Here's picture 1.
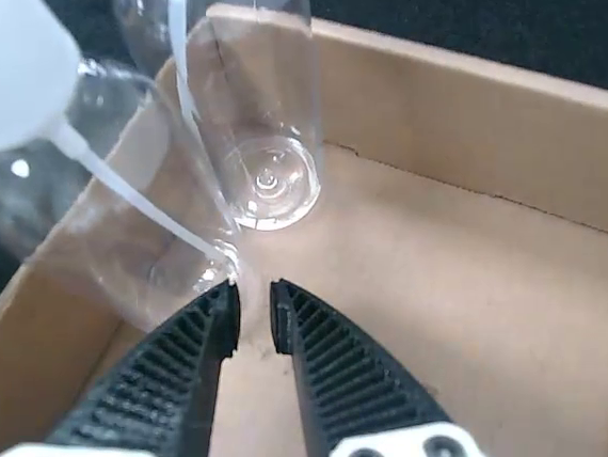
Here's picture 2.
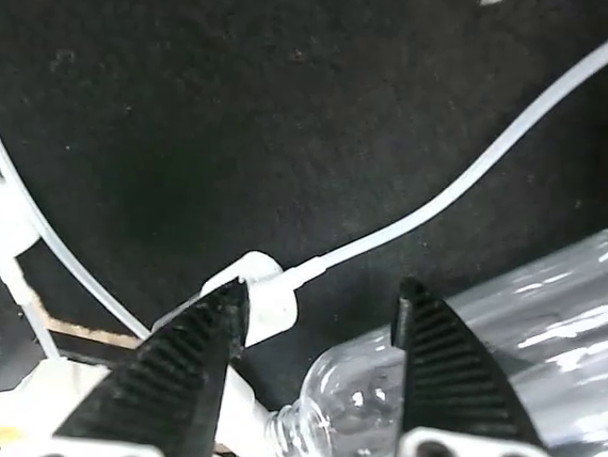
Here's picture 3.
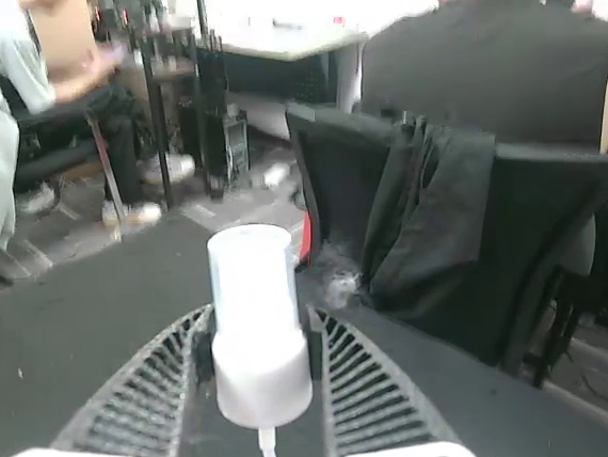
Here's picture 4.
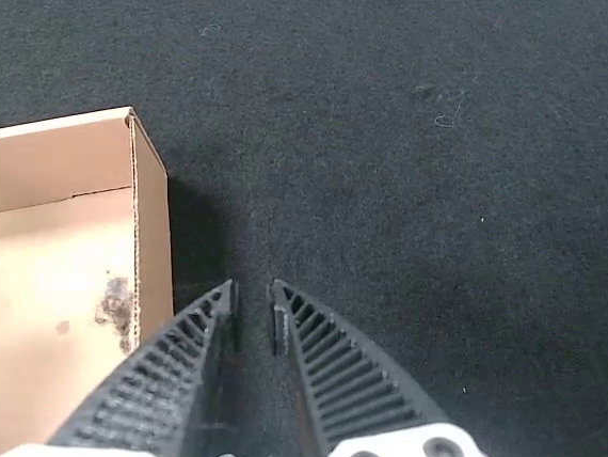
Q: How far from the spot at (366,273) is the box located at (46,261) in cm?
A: 15.8 centimetres.
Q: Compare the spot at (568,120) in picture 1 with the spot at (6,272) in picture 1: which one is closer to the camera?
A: The spot at (568,120) in picture 1.
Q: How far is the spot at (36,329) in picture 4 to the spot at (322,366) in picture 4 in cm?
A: 17.8 centimetres.
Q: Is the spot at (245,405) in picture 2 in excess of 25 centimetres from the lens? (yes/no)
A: No.
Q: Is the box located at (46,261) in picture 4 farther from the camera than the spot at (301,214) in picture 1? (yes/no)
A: Yes.
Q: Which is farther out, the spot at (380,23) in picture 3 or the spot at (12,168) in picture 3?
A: The spot at (380,23) in picture 3.
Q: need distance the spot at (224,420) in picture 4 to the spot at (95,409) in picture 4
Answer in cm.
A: 11.9 centimetres.
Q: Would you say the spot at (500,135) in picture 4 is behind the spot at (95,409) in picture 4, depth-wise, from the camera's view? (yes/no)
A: Yes.
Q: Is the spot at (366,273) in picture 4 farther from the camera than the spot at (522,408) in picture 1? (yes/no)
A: Yes.
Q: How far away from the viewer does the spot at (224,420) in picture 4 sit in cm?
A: 19.6 centimetres.
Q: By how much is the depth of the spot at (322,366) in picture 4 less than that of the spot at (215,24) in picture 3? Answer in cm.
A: 220.3 centimetres.
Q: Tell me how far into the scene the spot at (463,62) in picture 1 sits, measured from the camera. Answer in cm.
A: 12.8 centimetres.
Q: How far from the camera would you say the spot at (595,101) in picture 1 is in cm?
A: 11.9 centimetres.
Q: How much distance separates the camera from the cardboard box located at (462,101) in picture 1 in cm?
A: 13.6 centimetres.
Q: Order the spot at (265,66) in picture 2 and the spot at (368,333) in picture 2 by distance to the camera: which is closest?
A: The spot at (265,66) in picture 2.
